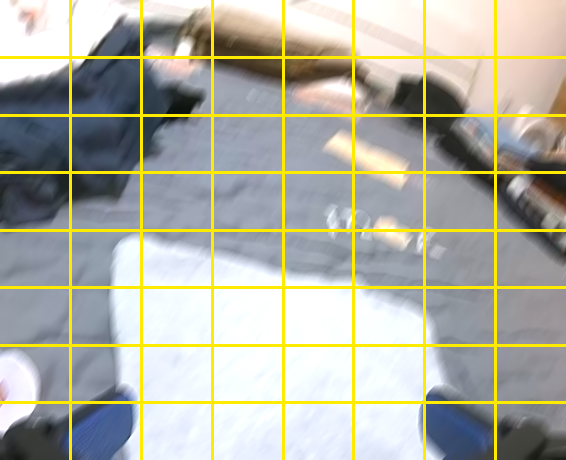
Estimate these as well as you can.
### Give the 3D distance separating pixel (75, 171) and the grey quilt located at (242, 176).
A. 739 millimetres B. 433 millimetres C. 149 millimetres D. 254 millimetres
D

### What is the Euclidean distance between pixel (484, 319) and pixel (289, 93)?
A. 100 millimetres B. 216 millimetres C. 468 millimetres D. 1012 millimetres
D

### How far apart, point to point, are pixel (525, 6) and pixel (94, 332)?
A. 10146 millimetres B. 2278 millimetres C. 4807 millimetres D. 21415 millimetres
B

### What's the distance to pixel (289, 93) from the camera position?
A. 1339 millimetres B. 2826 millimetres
A

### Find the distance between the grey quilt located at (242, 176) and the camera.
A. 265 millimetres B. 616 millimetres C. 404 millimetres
B

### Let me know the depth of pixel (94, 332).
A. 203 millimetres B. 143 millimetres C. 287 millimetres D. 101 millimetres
C

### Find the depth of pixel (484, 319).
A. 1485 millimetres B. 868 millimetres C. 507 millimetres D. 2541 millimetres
C

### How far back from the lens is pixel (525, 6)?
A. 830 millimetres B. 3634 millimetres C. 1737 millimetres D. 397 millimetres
C

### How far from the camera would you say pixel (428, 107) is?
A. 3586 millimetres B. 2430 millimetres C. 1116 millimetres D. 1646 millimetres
D

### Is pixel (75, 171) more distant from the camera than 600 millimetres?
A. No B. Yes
A

